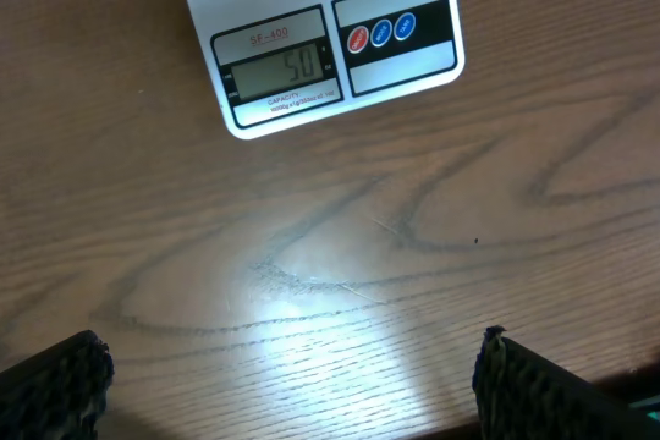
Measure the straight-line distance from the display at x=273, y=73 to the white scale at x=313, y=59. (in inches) ~1.0 in.
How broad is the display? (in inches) ~0.8 in.
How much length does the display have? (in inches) ~2.0 in.
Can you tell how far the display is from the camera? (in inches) ~9.3 in.
